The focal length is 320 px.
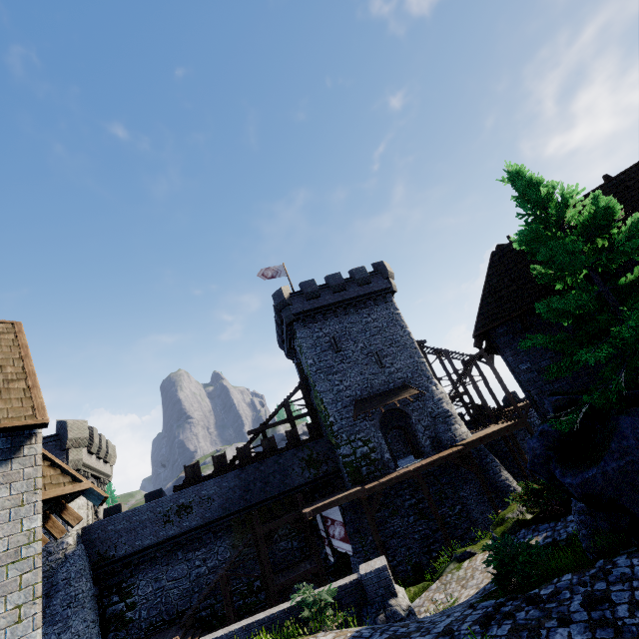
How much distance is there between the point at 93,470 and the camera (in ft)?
80.6

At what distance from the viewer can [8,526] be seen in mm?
4809

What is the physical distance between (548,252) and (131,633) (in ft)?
96.8

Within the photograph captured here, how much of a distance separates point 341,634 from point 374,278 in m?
25.9

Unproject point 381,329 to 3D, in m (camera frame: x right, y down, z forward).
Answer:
(5.59, 0.94, 28.62)

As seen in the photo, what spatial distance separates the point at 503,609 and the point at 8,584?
28.9ft

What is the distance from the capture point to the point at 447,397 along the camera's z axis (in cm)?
2653

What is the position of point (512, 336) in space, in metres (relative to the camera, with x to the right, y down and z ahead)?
(7.12, 0.64, 11.78)

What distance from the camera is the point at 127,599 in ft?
66.4

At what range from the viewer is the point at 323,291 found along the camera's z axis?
96.4 feet

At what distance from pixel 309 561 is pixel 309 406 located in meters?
11.8

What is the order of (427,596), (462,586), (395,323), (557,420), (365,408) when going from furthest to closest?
1. (395,323)
2. (365,408)
3. (427,596)
4. (462,586)
5. (557,420)

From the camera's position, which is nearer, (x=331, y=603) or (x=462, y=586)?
(x=331, y=603)

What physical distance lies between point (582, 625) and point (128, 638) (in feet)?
84.6

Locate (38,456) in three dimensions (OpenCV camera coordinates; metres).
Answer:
(-4.80, 2.34, 5.45)

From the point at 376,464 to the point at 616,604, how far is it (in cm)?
1927

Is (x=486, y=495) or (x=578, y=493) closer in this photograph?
(x=578, y=493)

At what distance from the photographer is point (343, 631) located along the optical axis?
25.8 feet

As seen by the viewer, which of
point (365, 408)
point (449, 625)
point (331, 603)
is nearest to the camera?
point (449, 625)

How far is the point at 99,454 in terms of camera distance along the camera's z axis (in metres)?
25.6

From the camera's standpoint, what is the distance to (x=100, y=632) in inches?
735

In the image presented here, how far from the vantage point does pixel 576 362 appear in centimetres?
823

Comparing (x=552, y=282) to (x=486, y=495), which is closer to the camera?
(x=552, y=282)
